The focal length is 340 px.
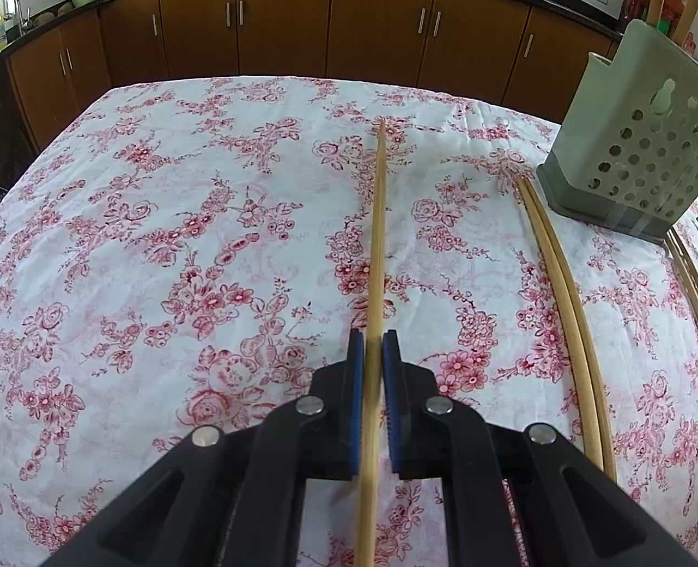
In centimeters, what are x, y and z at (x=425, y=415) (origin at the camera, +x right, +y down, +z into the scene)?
(1.8, 3.2, 7.5)

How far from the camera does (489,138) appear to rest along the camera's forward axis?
0.782 feet

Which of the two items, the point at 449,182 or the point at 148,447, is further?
the point at 449,182

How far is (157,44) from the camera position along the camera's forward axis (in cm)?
102.2

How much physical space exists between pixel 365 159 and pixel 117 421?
19.9 cm

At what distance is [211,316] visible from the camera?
135mm

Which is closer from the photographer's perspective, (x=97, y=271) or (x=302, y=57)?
(x=97, y=271)

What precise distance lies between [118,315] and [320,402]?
0.371 feet

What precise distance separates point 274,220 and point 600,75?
0.694 feet

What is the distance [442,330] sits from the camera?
5.48 inches

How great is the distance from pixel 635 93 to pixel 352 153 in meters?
0.183

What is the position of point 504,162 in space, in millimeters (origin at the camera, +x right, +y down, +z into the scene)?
(116, -90, 220)

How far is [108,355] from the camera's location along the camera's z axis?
11.8 cm

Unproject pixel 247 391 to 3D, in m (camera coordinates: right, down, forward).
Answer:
(-0.039, 0.041, 0.118)

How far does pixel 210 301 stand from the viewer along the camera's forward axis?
139 mm

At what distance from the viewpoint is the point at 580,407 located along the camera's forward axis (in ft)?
0.382

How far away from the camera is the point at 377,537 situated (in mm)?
91

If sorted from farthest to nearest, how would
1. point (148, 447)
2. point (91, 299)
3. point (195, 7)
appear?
point (195, 7) → point (91, 299) → point (148, 447)

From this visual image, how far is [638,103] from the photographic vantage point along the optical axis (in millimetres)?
112

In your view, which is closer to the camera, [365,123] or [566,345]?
[566,345]

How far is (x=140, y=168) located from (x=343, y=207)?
14.7 cm

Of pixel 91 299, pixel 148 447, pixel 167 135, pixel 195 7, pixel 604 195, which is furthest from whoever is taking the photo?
pixel 195 7

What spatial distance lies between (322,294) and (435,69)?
1324mm
